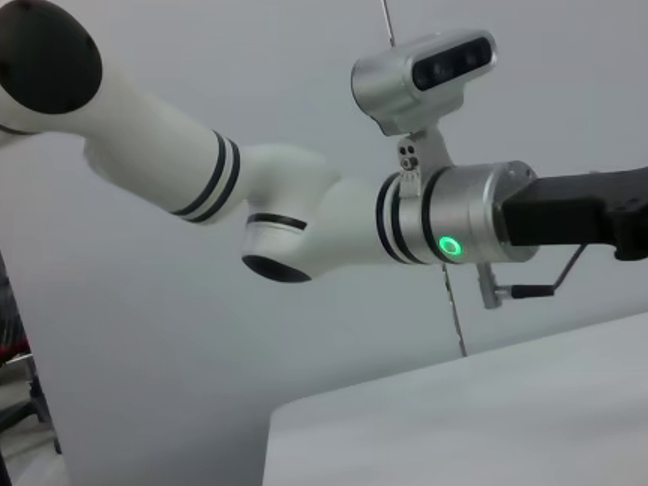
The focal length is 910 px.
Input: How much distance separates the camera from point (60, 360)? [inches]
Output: Around 35.1 in.
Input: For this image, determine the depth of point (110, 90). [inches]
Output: The depth is 20.3 in.
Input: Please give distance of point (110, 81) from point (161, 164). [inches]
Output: I'd say 2.5 in.
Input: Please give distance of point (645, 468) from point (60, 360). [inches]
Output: Best guess: 22.2 in.
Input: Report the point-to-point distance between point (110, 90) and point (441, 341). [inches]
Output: approx 18.1 in
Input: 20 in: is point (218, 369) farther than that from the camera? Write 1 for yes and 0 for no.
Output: 1
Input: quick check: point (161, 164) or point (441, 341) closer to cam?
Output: Point (161, 164), by the look of it.
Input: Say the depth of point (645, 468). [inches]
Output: Maybe 21.7 in.
